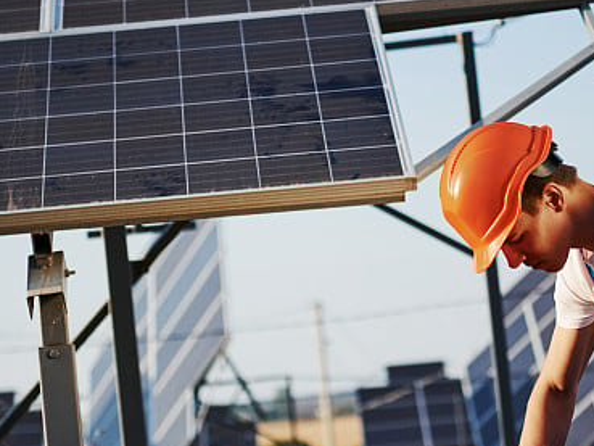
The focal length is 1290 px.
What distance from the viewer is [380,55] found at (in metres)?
5.31

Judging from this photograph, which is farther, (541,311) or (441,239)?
(541,311)

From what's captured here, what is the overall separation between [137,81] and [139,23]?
48 cm

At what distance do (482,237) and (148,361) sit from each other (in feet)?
41.8

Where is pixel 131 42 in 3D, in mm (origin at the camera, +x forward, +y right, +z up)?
(5470, -697, 759)

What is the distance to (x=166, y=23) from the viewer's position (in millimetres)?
5616

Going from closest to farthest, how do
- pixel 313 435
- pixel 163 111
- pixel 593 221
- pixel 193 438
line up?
pixel 593 221 < pixel 163 111 < pixel 193 438 < pixel 313 435

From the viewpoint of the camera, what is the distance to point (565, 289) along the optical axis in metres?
4.04

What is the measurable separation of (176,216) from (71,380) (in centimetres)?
71

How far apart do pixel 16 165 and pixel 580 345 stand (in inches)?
84.6

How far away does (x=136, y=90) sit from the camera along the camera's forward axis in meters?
5.17

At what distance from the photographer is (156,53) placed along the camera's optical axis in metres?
5.41

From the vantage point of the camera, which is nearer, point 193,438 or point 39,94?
point 39,94

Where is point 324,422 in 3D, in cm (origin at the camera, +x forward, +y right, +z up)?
(1835, 39, -286)

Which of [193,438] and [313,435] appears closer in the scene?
[193,438]

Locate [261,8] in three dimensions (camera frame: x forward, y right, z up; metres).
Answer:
(5.77, -0.16, 0.95)

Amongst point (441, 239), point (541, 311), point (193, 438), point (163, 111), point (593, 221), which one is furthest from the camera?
point (541, 311)

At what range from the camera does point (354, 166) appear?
465cm

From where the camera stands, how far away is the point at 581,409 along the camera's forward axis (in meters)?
14.4

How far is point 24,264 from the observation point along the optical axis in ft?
16.2

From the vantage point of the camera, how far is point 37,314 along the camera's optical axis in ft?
15.7

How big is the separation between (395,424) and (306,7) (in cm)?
1223

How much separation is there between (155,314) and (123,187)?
12.7m
